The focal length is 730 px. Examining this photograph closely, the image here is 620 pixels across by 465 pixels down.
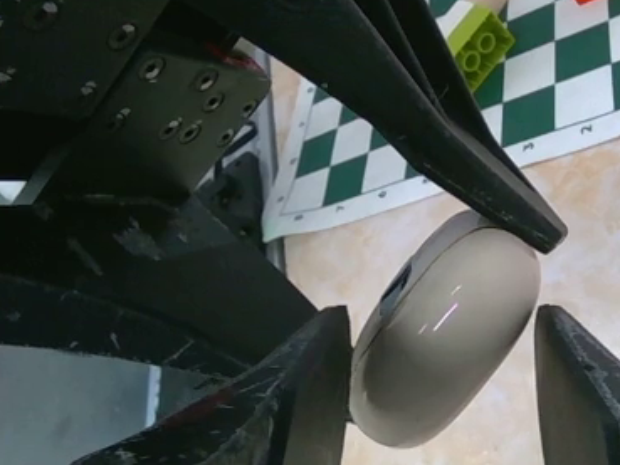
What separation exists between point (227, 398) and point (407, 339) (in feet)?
0.158

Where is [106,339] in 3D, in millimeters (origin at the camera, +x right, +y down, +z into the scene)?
(-38, 21, 153)

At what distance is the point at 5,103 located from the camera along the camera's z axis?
0.447ft

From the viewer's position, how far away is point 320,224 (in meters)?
0.522

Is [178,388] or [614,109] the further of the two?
[178,388]

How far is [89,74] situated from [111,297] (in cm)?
4.2

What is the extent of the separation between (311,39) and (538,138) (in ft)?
1.051

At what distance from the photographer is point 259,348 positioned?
16.4 cm

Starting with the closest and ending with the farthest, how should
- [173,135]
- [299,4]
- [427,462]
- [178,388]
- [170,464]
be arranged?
[170,464]
[299,4]
[173,135]
[427,462]
[178,388]

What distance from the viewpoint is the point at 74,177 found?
0.166 metres

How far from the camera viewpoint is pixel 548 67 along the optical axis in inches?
17.08

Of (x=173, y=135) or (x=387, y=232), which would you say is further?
(x=387, y=232)

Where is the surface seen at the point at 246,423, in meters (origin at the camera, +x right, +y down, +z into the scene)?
(-0.007, 0.023, 0.089)

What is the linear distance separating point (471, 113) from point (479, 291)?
4.9 centimetres

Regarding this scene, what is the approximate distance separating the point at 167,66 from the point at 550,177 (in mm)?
288

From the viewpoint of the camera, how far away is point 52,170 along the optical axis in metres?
0.161

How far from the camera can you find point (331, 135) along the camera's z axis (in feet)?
1.854

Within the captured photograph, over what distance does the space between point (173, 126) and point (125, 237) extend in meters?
0.027

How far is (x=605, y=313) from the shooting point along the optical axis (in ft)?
1.083

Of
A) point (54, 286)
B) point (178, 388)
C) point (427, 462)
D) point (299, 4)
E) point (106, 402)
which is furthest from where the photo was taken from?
point (106, 402)

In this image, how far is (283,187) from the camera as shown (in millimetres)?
576

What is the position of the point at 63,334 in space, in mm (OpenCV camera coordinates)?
(-45, 19, 150)
